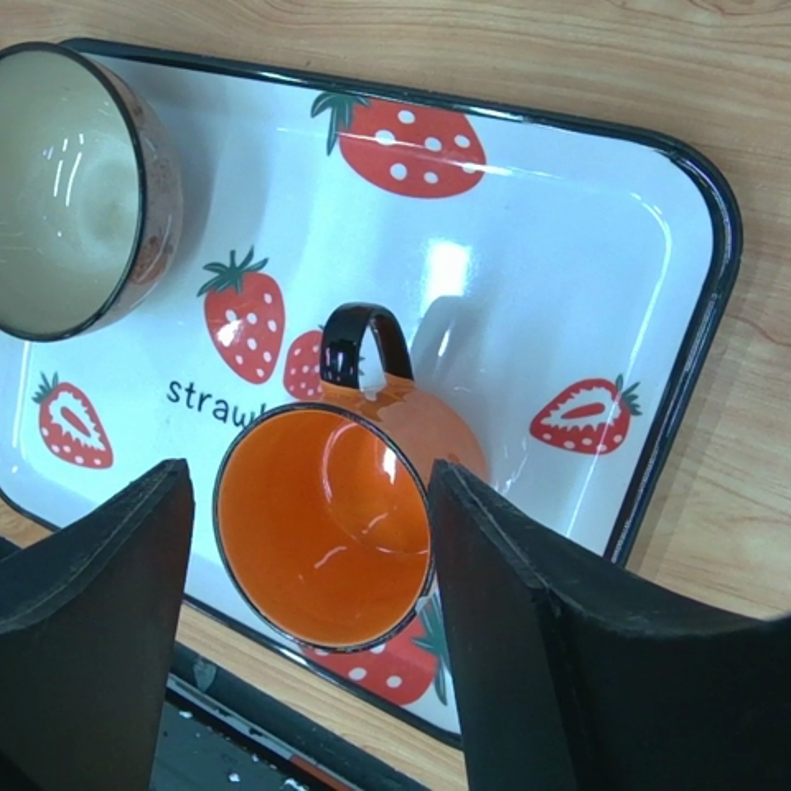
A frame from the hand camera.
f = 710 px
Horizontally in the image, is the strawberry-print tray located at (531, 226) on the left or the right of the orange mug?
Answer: right
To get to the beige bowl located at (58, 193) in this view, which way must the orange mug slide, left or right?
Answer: left
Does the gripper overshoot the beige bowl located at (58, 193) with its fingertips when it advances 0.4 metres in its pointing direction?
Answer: yes
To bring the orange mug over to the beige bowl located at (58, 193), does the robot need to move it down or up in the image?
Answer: up
